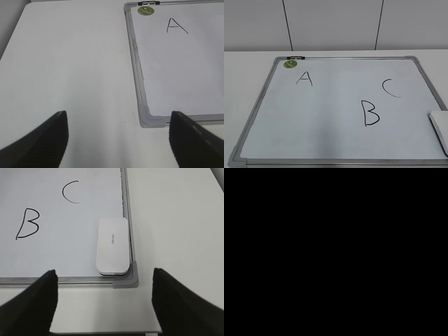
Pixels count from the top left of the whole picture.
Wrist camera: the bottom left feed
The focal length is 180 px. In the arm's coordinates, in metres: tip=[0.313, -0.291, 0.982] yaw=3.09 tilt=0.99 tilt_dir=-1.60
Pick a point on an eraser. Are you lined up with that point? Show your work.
Eraser: pixel (113, 245)
Spot straight below the gripper: (106, 327)
Gap right in the picture ~ 0.016 m
Gap up in the picture ~ 0.135 m
Picture right, in the arm's axes = (cos(yaw), sin(yaw)) = (cos(3.09), sin(3.09)) = (-0.999, 0.052)
Picture up, in the arm's axes = (-sin(yaw), cos(yaw)) = (-0.052, -0.999)
Move = gap right * picture right + gap up * picture up = 0.016 * (-0.999, 0.052) + 0.135 * (-0.052, -0.999) = (-0.023, -0.134) m
New position = tip + move = (0.313, -0.291) + (-0.023, -0.134) = (0.290, -0.425) m
Length of the move = sqrt((-0.023)**2 + (-0.134)**2) = 0.136 m
Lined up (within 0.02 m)? 0.136 >= 0.02, so no
